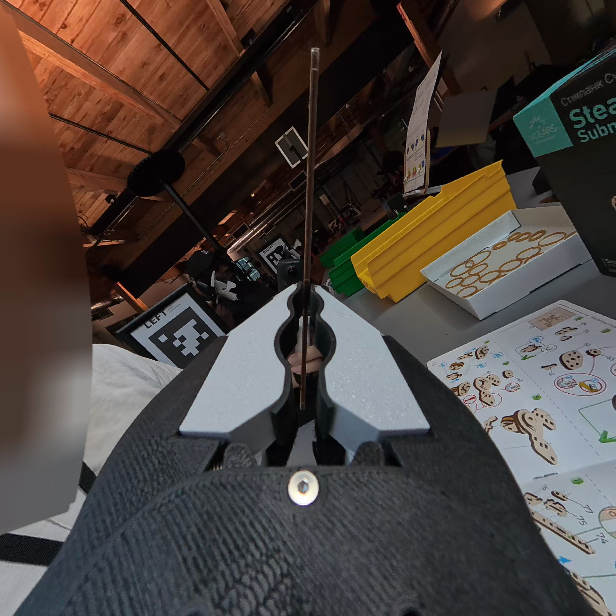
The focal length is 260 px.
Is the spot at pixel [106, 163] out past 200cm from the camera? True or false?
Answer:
true
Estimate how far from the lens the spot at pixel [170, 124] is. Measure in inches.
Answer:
Somewhere near 129.8in.
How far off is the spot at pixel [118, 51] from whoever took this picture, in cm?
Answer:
Roughly 247.3cm.
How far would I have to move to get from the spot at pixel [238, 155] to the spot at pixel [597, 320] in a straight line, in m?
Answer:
Close to 5.611m.
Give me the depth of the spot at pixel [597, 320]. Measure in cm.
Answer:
I'd say 20.5cm.
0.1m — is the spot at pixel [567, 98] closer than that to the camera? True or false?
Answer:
false
